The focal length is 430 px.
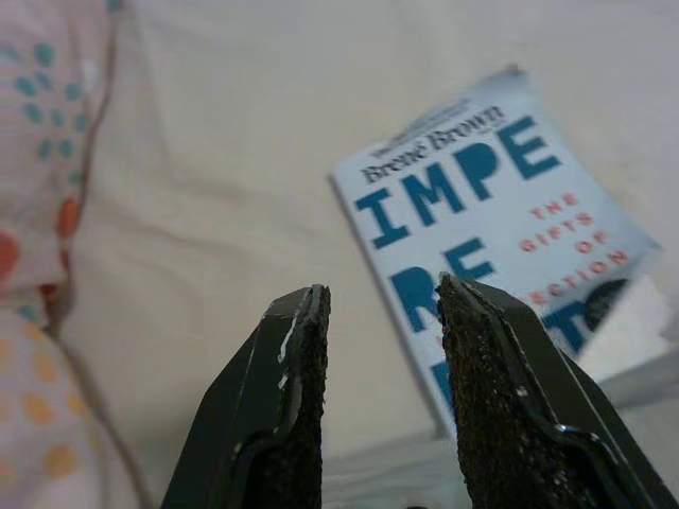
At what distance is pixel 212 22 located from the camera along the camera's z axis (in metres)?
0.399

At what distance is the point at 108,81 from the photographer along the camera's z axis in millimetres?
384

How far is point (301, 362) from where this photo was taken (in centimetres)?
7.4

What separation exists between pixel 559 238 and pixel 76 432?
0.272m

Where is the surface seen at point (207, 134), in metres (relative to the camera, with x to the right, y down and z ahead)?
(-0.109, -0.097, 0.342)

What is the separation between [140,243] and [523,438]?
12.16 inches

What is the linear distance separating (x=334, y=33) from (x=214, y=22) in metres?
0.121

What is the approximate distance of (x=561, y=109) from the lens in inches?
11.98

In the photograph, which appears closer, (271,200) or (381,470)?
(381,470)

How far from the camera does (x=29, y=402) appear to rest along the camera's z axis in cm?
19.0

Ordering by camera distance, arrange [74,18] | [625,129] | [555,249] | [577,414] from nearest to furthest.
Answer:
[577,414] < [555,249] < [625,129] < [74,18]

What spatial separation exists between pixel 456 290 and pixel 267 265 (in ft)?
0.671

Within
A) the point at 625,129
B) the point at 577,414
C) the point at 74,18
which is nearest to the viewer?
the point at 577,414

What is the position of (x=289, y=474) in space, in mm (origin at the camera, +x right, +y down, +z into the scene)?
(-8, 33, 64)

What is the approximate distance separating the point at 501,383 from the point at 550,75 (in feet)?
1.050

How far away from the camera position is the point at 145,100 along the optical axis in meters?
0.370

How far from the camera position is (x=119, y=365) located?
281 millimetres

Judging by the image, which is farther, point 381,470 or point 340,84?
point 340,84

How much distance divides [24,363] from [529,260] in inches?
10.43

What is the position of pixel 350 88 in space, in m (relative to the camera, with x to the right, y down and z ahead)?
(0.006, -0.131, 0.337)

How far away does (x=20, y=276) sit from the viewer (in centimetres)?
23.5

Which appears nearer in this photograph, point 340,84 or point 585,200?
point 585,200

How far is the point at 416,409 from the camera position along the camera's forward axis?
0.239 meters
